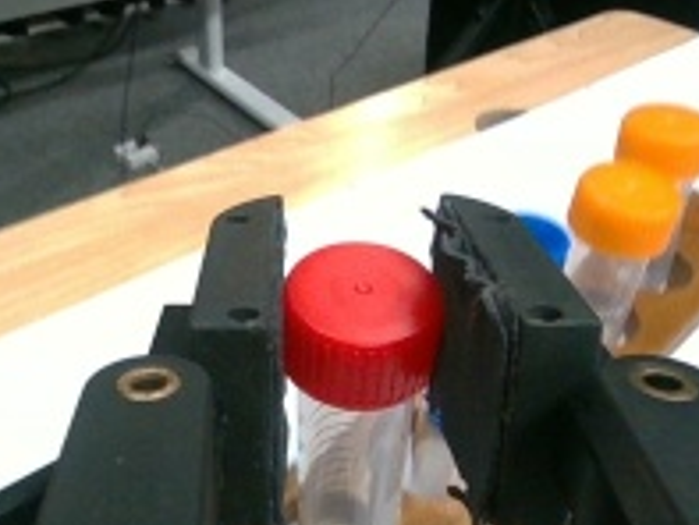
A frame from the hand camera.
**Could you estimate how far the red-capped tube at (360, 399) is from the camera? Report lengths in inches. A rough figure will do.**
4 inches

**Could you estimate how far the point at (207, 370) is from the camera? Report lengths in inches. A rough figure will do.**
3 inches

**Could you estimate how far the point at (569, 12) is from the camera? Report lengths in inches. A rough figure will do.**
59 inches

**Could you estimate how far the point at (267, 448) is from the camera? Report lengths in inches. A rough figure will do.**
3 inches

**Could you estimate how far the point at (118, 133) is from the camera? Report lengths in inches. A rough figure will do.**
65 inches

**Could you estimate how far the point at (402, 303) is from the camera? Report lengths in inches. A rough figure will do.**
4 inches

